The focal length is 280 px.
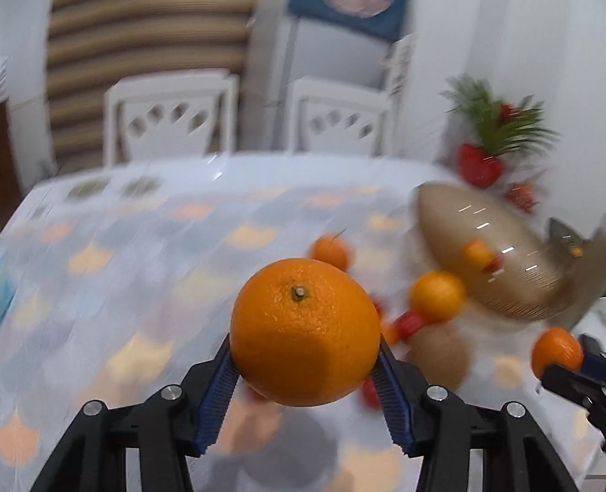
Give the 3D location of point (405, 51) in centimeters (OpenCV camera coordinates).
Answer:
(35.4, -69.3, 77.0)

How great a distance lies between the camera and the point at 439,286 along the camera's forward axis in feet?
0.782

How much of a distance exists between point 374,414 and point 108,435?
18.3cm

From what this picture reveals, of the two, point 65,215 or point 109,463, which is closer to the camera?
point 109,463

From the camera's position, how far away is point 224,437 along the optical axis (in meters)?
0.148

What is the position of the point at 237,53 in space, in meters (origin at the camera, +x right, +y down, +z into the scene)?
(-0.382, -1.158, 1.362)

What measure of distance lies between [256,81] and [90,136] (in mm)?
1066

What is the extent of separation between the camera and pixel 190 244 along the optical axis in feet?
0.952

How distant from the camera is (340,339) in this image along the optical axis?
8.1cm

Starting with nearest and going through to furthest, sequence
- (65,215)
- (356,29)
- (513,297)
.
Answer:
1. (513,297)
2. (65,215)
3. (356,29)

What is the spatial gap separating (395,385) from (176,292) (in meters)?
0.220

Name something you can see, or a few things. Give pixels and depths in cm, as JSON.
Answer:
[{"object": "patterned tabletop", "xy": [158, 260], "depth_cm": 26.4}]

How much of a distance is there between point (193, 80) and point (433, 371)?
0.796 m

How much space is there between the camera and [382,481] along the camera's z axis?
134 millimetres

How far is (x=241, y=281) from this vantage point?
0.264 meters

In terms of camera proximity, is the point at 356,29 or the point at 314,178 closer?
the point at 314,178

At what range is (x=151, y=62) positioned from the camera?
1.182 metres

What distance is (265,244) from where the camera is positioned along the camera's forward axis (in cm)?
31.4
